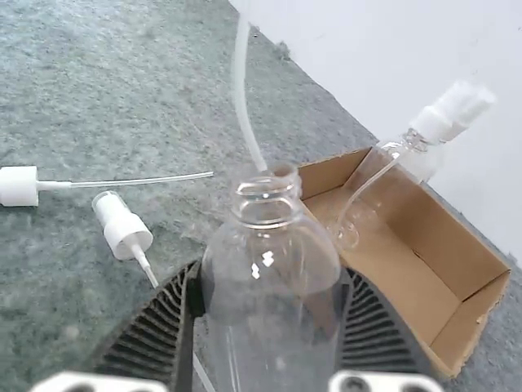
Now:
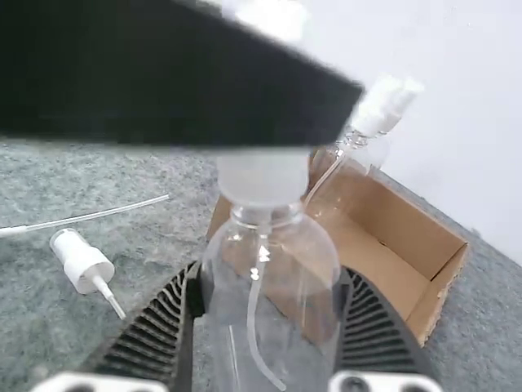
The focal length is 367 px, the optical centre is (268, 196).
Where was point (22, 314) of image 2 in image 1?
[58, 270]
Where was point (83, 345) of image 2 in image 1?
[114, 311]
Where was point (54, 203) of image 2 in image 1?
[98, 163]
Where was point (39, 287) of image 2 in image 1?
[77, 245]
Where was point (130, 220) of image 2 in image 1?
[170, 192]
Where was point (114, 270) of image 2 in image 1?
[152, 241]
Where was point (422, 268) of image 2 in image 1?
[455, 286]
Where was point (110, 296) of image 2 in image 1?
[147, 266]
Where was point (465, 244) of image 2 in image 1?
[507, 271]
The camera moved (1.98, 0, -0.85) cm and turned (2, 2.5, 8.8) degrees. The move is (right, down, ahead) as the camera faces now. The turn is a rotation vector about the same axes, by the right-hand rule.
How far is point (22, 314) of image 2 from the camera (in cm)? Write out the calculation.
In image 1: (58, 270)
Lens distortion: small
With the camera's turn undone = (58, 270) rotated by (-2, -2.5, -8.8) degrees = (50, 319)
Disparity in x = 50 − 22 = 28 px
Pixels from centre = 50 − 268 = -218 px
Depth = (focal length × move right − pixels from centre × move ahead) ÷ disparity = (367 × 1.98 − (-218) × (-0.85)) ÷ 28 = (726.66 − 185.3) ÷ 28 = 541.36 ÷ 28 = 19.3 cm
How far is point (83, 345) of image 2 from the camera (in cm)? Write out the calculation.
In image 1: (114, 311)
Lens distortion: small
With the camera's turn undone = (114, 311) rotated by (-2, -2.5, -8.8) degrees = (114, 352)
Disparity in x = 114 − 83 = 31 px
Pixels from centre = 114 − 268 = -154 px
Depth = (focal length × move right − pixels from centre × move ahead) ÷ disparity = (367 × 1.98 − (-154) × (-0.85)) ÷ 31 = (726.66 − 130.9) ÷ 31 = 595.76 ÷ 31 = 19.2 cm
